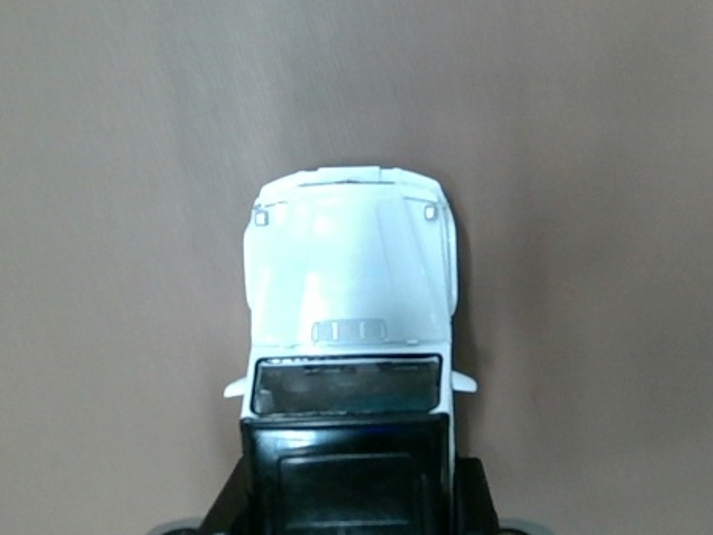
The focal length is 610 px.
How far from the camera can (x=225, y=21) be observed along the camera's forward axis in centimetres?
16.0

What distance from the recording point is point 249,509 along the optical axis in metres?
0.13

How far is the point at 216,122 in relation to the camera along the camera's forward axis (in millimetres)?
164

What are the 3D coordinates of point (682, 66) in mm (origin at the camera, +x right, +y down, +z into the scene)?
(86, -53, 152)

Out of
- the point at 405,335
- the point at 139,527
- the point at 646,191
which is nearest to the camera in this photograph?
the point at 405,335

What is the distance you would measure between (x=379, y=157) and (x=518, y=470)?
3.77 inches

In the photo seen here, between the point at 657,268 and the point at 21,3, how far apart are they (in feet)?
0.60

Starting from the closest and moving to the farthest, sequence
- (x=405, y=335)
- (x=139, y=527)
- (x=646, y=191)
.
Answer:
(x=405, y=335) < (x=646, y=191) < (x=139, y=527)

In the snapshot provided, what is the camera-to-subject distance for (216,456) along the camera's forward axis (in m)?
0.18

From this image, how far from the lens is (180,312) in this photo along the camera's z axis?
0.17m

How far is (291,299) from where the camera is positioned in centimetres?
14.1

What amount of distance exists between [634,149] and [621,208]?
0.63 inches

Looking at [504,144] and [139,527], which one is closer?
[504,144]

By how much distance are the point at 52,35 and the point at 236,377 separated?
0.10m

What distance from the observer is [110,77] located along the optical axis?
0.17m

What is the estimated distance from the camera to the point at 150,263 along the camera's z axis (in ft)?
0.56

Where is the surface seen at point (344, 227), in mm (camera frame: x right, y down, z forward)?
(-3, -9, 142)

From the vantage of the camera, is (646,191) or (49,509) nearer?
(646,191)

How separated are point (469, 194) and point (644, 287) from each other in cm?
5.4

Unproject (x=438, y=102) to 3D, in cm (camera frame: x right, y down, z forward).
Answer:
(2.2, -4.4, 15.9)

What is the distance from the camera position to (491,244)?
16.2 centimetres

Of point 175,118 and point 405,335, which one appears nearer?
point 405,335

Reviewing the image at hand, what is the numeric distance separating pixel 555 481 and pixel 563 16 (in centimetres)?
12.7
